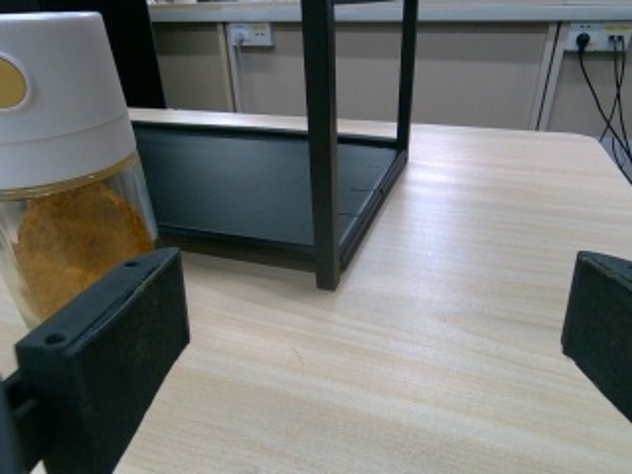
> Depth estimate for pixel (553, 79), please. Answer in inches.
52.8 in or so.
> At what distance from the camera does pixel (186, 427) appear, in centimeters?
I'd estimate 19.5 cm.
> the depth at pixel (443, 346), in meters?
Roughly 0.231 m.
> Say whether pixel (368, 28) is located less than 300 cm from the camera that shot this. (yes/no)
yes
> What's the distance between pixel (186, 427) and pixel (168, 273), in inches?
Approximately 5.3 in.
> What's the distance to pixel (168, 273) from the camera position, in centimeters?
It's 8.8 cm away.
